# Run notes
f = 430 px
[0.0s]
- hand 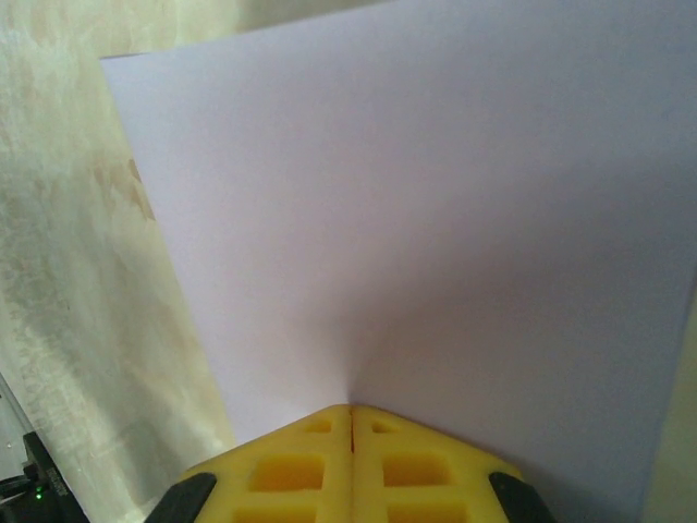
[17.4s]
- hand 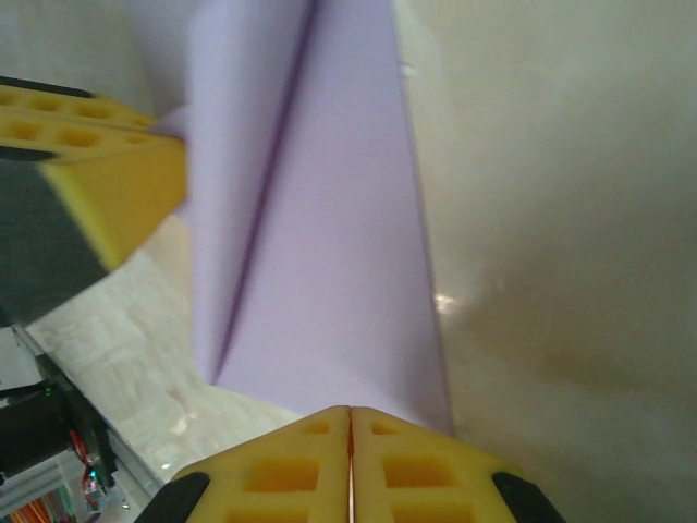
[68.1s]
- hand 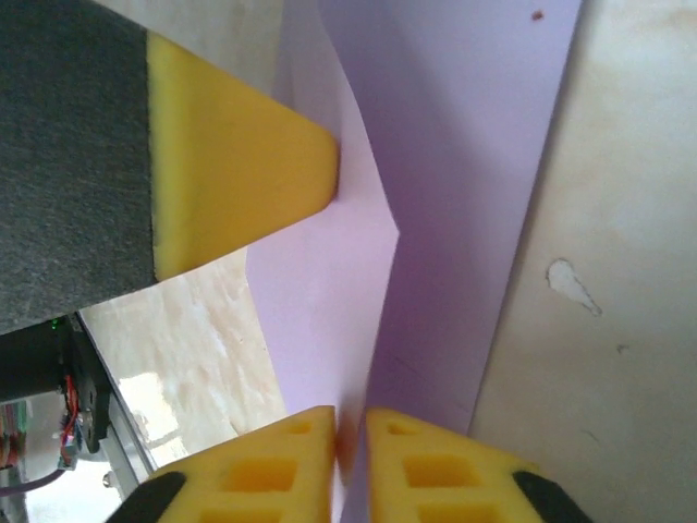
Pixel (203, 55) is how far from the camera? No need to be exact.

178 mm

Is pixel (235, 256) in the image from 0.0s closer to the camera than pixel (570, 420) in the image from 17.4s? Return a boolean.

false

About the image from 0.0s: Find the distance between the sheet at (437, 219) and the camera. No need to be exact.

69 mm

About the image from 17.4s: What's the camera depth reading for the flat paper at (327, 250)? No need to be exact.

103 mm

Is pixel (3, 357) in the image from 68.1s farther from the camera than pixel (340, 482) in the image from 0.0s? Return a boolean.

true

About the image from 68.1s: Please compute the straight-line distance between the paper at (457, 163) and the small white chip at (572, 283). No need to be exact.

35 mm

